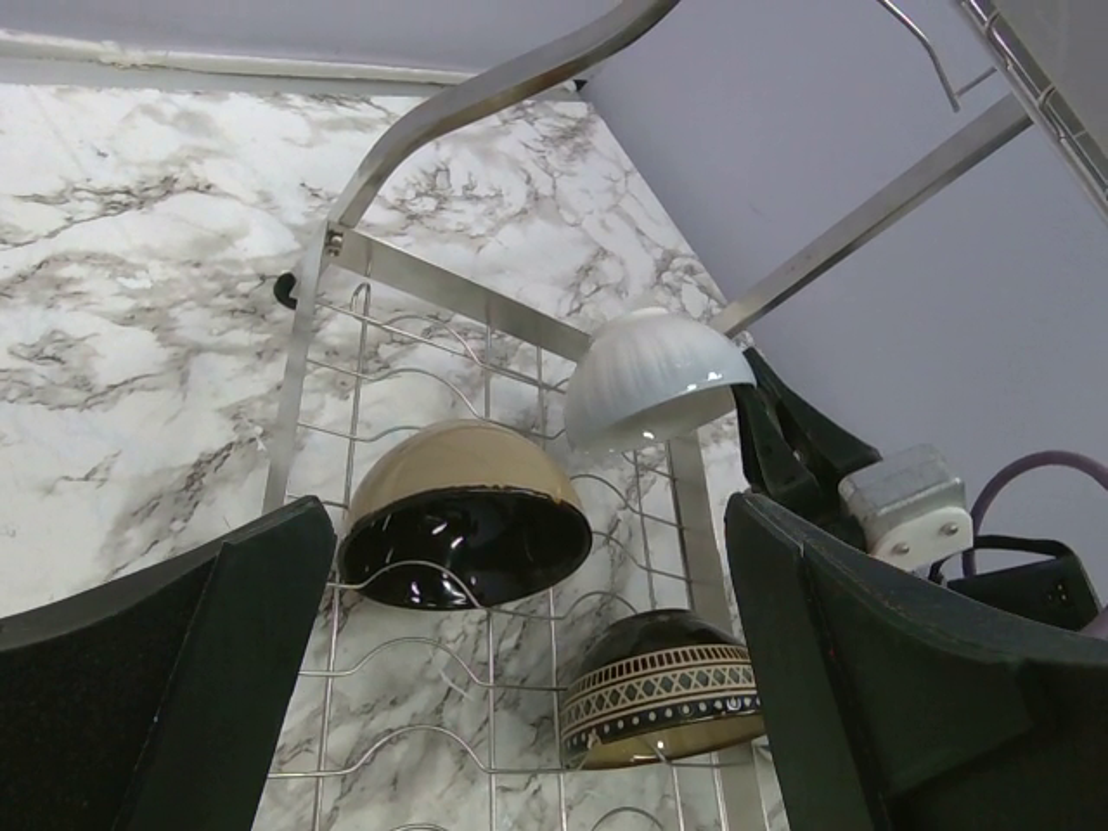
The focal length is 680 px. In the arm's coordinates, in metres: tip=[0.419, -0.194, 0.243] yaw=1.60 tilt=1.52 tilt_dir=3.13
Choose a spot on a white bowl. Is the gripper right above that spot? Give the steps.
White bowl: at (655, 373)
Where the gripper would land: (230, 715)
Offset right in the image ≈ 0.136 m
Offset up in the image ≈ 0.164 m
Image right, in the arm's axes = (cos(yaw), sin(yaw)) = (cos(1.60), sin(1.60)) = (-0.029, 1.000)
Image up, in the arm's axes = (-sin(yaw), cos(yaw)) = (-1.000, -0.029)
Move = offset right × image right + offset up × image up = 0.136 × (-0.029, 1.000) + 0.164 × (-1.000, -0.029) = (-0.168, 0.131) m
Target = tip + move = (0.419, -0.194) + (-0.168, 0.131) = (0.251, -0.063) m
Length of the move = √((-0.168)² + 0.131²) = 0.213 m
Lined up (within 0.02 m)? 0.213 ≥ 0.02, so no
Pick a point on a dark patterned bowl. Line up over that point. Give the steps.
Dark patterned bowl: at (663, 691)
Where the gripper would land: (230, 715)
Offset right in the image ≈ 0.146 m
Offset up in the image ≈ 0.007 m
Image right, in the arm's axes = (cos(yaw), sin(yaw)) = (cos(1.60), sin(1.60)) = (-0.029, 1.000)
Image up, in the arm's axes = (-sin(yaw), cos(yaw)) = (-1.000, -0.029)
Move = offset right × image right + offset up × image up = 0.146 × (-0.029, 1.000) + 0.007 × (-1.000, -0.029) = (-0.011, 0.146) m
Target = tip + move = (0.419, -0.194) + (-0.011, 0.146) = (0.408, -0.048) m
Length of the move = √((-0.011)² + 0.146²) = 0.146 m
Lined up before moving (within 0.02 m)? 0.146 ≥ 0.02, so no
